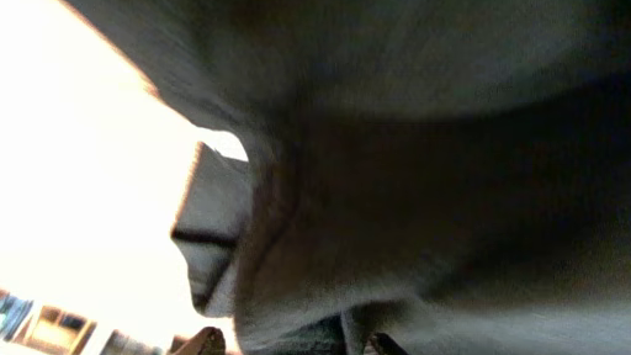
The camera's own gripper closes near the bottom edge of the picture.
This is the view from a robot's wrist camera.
Question: If you want to line up with the black fabric at (456, 115), is it a left or a right move?
Answer: Right.

Question: Operator here: in the gripper camera, should I jog up or down to aim at the black fabric at (456, 115)?
Answer: Up.

Question: I want to know how far the black fabric at (456, 115) is from the camera.
Answer: 0.086 m.

